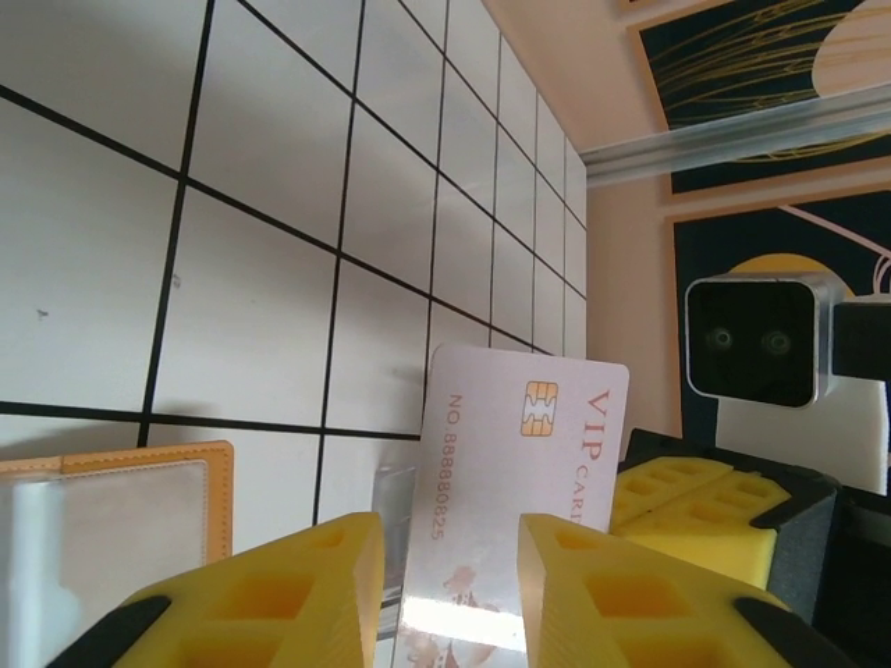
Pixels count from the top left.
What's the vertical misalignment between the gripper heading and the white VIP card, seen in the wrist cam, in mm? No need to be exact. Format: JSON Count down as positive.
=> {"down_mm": -6}
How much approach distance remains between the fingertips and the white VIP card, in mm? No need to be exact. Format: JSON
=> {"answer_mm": 21}
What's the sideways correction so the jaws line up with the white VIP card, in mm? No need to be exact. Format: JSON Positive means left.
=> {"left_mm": -14}
